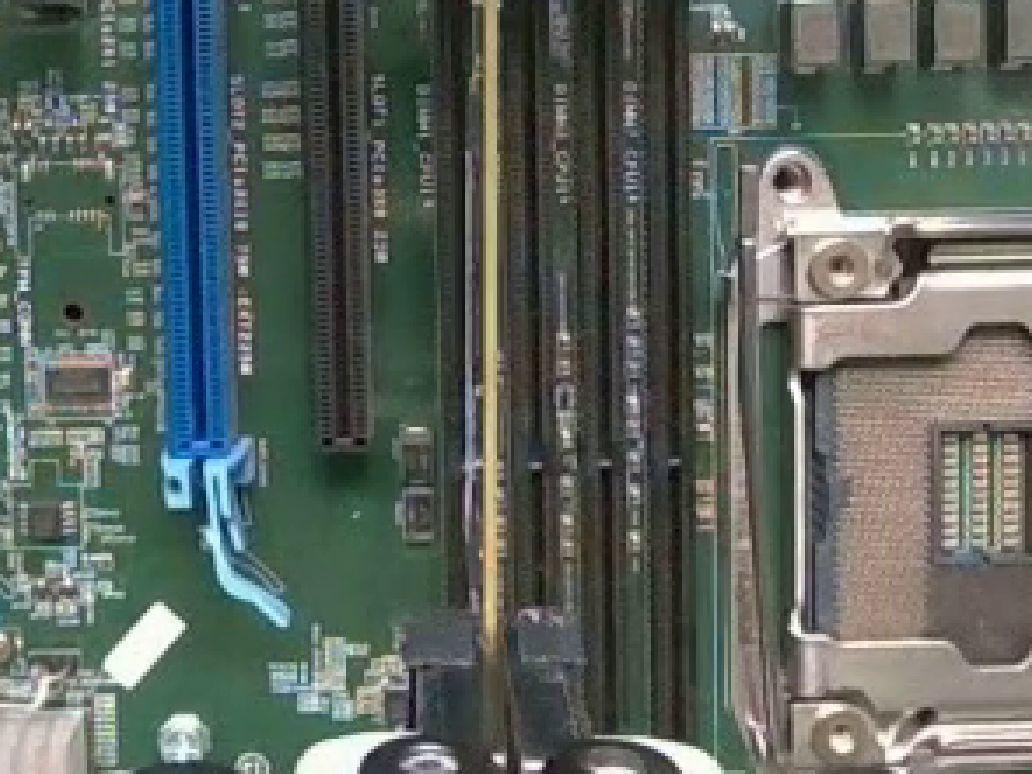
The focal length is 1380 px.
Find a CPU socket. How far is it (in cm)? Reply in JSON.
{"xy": [991, 481], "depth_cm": 20.7}
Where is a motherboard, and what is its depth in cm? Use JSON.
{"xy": [64, 215], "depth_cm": 20.7}
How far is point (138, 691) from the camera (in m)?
0.210
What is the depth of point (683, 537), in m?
0.206
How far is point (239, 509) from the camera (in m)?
0.201
